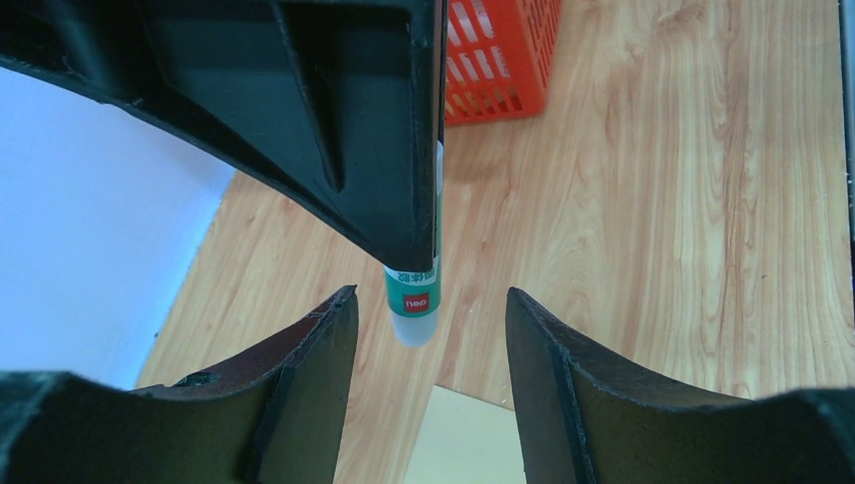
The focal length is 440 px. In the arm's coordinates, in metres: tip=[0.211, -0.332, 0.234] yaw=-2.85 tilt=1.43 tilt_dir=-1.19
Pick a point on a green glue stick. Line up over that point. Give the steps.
Green glue stick: pixel (413, 292)
Where the gripper would land: (431, 297)
Offset right in the image ≈ 0.003 m
Offset up in the image ≈ -0.005 m
Image right, in the arm's axes = (cos(yaw), sin(yaw)) = (cos(-2.85), sin(-2.85)) = (-0.958, -0.287)
Image up, in the arm's axes = (-sin(yaw), cos(yaw)) = (0.287, -0.958)
Move = offset right × image right + offset up × image up = 0.003 × (-0.958, -0.287) + (-0.005) × (0.287, -0.958) = (-0.004, 0.004) m
New position = tip + move = (0.211, -0.332) + (-0.004, 0.004) = (0.207, -0.328) m
Length of the move = √((-0.004)² + 0.004²) = 0.006 m
Lined up before moving (within 0.02 m)? 0.006 < 0.02, so yes
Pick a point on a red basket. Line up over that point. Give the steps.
Red basket: pixel (503, 30)
Where the gripper would land: (431, 297)
Offset right in the image ≈ 0.010 m
Offset up in the image ≈ 0.259 m
Image right, in the arm's axes = (cos(yaw), sin(yaw)) = (cos(-2.85), sin(-2.85)) = (-0.958, -0.287)
Image up, in the arm's axes = (-sin(yaw), cos(yaw)) = (0.287, -0.958)
Move = offset right × image right + offset up × image up = 0.010 × (-0.958, -0.287) + 0.259 × (0.287, -0.958) = (0.065, -0.251) m
New position = tip + move = (0.211, -0.332) + (0.065, -0.251) = (0.276, -0.583) m
Length of the move = √(0.065² + (-0.251)²) = 0.259 m
Lined up before moving (within 0.02 m)? 0.259 ≥ 0.02, so no
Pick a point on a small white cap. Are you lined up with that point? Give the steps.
Small white cap: pixel (413, 328)
Where the gripper would land: (431, 297)
Offset right in the image ≈ -0.010 m
Offset up in the image ≈ -0.009 m
Image right, in the arm's axes = (cos(yaw), sin(yaw)) = (cos(-2.85), sin(-2.85)) = (-0.958, -0.287)
Image up, in the arm's axes = (-sin(yaw), cos(yaw)) = (0.287, -0.958)
Move = offset right × image right + offset up × image up = -0.010 × (-0.958, -0.287) + (-0.009) × (0.287, -0.958) = (0.007, 0.011) m
New position = tip + move = (0.211, -0.332) + (0.007, 0.011) = (0.218, -0.321) m
Length of the move = √(0.007² + 0.011²) = 0.013 m
Lined up (within 0.02 m)? 0.013 < 0.02, so yes
